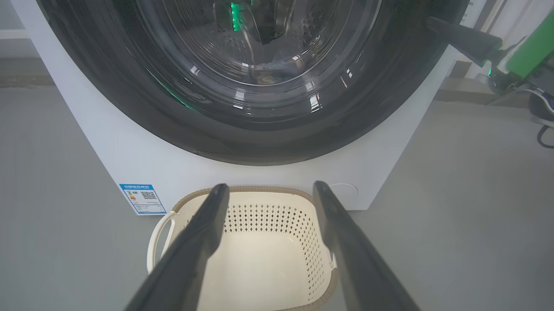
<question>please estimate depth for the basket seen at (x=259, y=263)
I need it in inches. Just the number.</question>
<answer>17.4</answer>
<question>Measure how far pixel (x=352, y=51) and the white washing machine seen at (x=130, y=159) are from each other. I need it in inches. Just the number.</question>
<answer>16.3</answer>
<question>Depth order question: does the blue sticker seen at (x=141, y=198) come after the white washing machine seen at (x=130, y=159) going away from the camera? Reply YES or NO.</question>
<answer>YES</answer>
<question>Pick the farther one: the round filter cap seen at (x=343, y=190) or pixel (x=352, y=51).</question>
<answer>round filter cap seen at (x=343, y=190)</answer>
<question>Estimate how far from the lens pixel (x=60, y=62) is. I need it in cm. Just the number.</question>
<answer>26.8</answer>
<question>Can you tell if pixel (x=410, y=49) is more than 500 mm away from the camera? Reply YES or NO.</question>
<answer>NO</answer>
